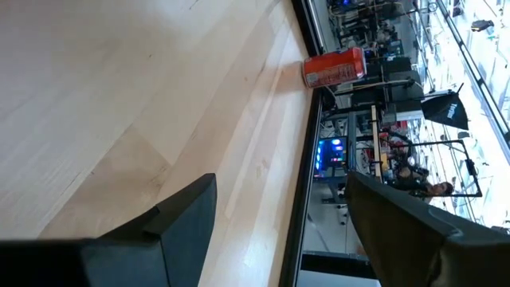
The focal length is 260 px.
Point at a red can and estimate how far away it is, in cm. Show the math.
Pixel: (337, 68)
Edges: (302, 74), (364, 62)
Span in the image = √((364 − 302)² + (74 − 62)²) = 63 px
True span ≈ 12.1 cm
Distance = focal length × true span / span in the image = 260 × 12.1 / 63 = 49.9 cm
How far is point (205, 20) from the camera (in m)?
0.274
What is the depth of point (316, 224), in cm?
310.1
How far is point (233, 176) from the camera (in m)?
0.293
